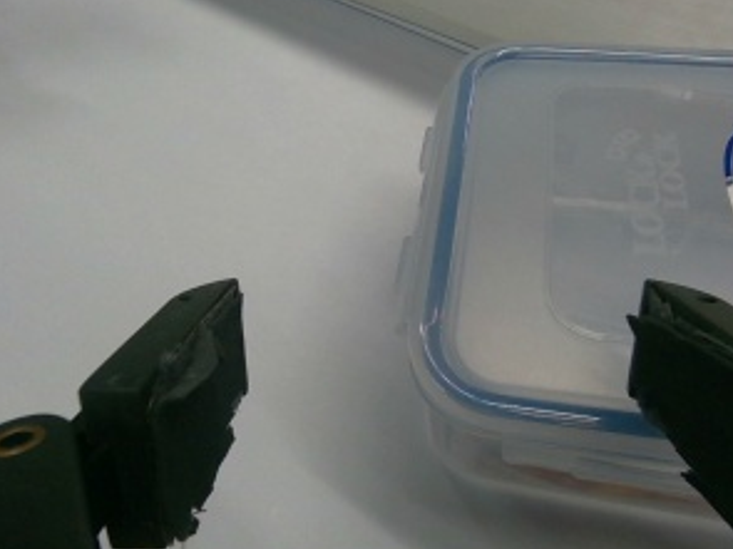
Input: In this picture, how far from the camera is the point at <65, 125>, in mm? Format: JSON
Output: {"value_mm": 281}
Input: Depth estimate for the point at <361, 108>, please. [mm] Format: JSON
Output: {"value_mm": 272}
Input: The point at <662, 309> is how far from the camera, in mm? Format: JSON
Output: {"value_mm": 86}
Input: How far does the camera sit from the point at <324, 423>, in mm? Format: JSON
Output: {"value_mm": 184}
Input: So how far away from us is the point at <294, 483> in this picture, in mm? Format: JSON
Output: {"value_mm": 173}
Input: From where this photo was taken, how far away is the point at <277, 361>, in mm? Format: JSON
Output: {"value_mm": 198}
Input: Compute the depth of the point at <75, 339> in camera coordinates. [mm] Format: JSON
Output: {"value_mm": 210}
